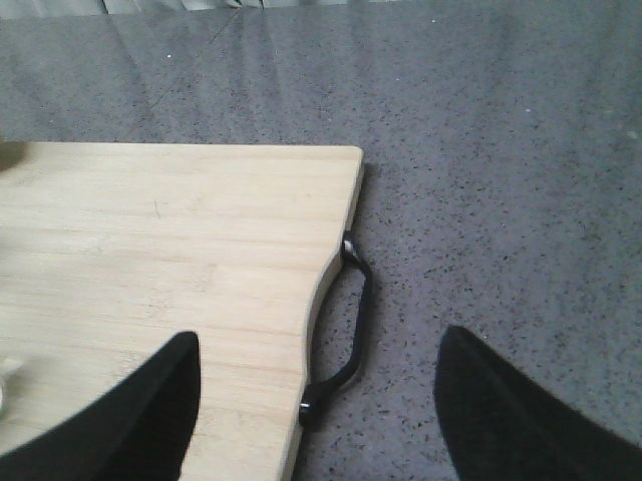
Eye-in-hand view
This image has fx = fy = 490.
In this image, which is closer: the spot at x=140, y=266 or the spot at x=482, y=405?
spot at x=482, y=405
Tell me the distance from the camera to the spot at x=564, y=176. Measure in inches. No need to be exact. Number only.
13
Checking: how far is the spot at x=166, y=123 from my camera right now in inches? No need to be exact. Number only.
17
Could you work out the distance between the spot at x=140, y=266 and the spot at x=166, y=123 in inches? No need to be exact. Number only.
8
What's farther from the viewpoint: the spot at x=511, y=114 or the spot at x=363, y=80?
spot at x=363, y=80
